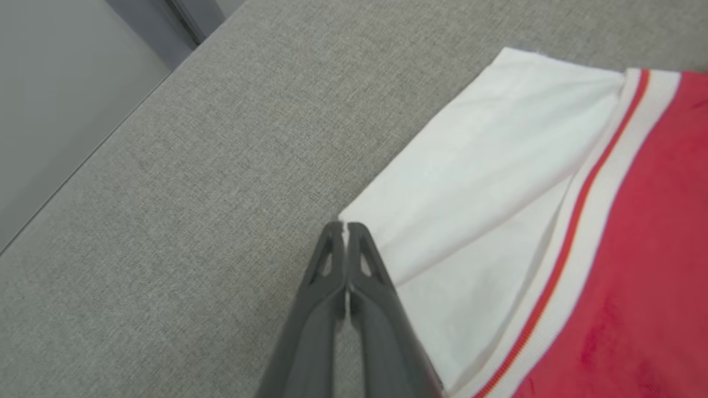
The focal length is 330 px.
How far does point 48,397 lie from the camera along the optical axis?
0.136 metres

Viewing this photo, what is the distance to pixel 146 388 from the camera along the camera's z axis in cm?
13.4

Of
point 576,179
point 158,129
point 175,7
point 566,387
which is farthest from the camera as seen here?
point 175,7

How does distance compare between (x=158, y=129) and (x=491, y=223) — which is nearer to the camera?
(x=491, y=223)

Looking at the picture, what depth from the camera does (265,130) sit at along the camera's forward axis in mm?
165

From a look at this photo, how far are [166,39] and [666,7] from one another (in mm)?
489

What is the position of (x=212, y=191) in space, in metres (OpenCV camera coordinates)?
(-0.067, -0.003, 0.158)

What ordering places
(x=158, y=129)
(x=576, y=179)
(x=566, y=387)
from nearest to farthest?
1. (x=566, y=387)
2. (x=576, y=179)
3. (x=158, y=129)

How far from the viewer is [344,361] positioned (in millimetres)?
132

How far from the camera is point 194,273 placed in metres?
0.147

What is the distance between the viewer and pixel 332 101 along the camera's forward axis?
167mm

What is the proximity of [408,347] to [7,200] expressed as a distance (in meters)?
0.559

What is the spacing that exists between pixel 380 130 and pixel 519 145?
6.1 cm

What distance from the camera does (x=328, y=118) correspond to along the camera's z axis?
164mm

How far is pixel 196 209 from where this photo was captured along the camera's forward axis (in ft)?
0.512

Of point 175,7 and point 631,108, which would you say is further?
point 175,7

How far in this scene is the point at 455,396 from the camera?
0.393 feet

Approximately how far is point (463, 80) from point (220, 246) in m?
0.139

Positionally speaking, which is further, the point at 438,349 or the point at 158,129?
the point at 158,129

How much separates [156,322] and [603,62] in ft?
0.771

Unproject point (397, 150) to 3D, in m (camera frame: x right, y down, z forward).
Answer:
(0.020, -0.023, 0.156)

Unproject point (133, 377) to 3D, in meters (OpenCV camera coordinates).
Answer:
(-0.094, 0.076, 0.136)

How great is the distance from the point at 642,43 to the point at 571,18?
0.034m
